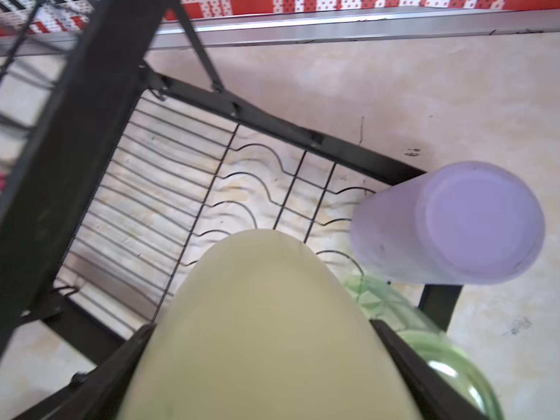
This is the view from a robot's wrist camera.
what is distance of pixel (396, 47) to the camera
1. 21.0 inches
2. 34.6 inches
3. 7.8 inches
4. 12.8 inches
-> 4. 12.8 inches
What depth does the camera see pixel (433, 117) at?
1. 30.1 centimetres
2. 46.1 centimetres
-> 1. 30.1 centimetres
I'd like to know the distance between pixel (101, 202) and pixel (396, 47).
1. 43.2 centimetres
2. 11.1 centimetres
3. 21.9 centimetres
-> 1. 43.2 centimetres
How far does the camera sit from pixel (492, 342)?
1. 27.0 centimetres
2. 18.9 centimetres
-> 1. 27.0 centimetres
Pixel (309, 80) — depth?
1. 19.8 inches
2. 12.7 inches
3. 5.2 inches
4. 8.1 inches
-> 2. 12.7 inches
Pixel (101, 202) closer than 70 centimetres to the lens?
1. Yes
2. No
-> 1. Yes
